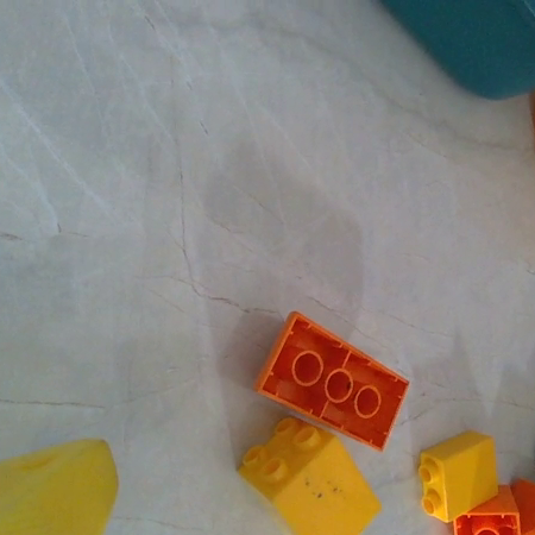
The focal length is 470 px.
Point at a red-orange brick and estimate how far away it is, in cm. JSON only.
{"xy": [332, 381], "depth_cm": 18.4}
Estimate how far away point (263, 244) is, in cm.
18.7
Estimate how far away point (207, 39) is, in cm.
17.5
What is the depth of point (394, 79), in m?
0.226
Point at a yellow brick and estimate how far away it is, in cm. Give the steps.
Location: (309, 488)
Endpoints: (281, 515), (350, 457)
Apparent size = √((350 − 281)² + (515 − 457)²) = 90 px
Real size ≈ 3.1 cm
Distance = focal length × real size / apparent size = 470 × 3.1 / 90 = 16.2 cm
